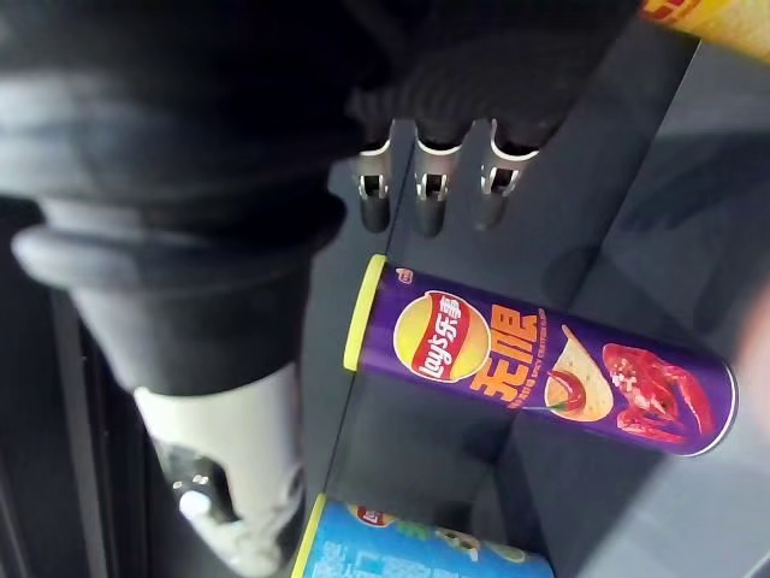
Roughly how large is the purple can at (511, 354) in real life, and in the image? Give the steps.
True size ≈ 18.5 cm
Endpoints: (367, 316), (732, 414)
Size in pixels = √((732 − 367)² + (414 − 316)²) = 378 px
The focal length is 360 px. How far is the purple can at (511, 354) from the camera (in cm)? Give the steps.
Distance = focal length × true size ÷ size in pixels = 360 × 18.5 ÷ 378 = 17.6 cm
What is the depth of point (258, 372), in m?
0.063
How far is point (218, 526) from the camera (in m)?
0.075
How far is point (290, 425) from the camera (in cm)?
7.4
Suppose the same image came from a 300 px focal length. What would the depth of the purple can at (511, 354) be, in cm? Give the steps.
Distance = focal length × true size ÷ size in pixels = 300 × 18.5 ÷ 378 = 14.7 cm
